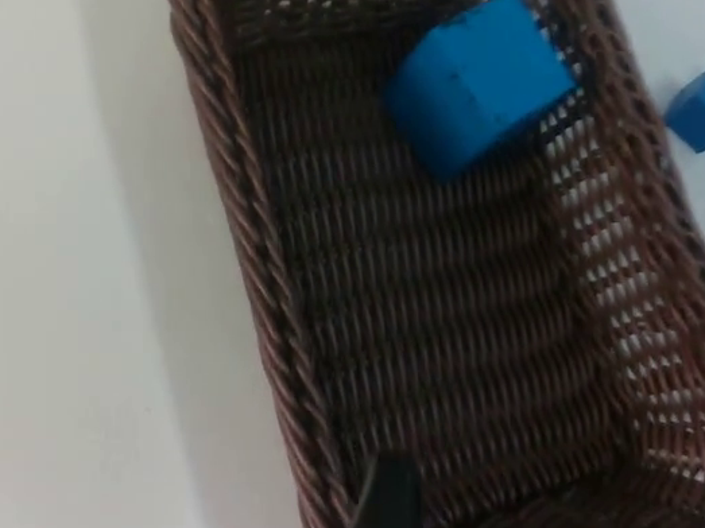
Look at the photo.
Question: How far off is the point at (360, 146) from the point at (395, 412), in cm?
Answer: about 12.3 cm

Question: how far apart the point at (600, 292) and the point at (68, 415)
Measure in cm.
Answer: about 23.7 cm

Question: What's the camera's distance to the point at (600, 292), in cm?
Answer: about 38.3 cm

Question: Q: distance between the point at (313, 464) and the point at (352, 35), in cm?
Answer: about 21.5 cm

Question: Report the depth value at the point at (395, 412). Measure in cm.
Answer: about 34.6 cm

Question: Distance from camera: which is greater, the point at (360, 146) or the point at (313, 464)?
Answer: the point at (360, 146)

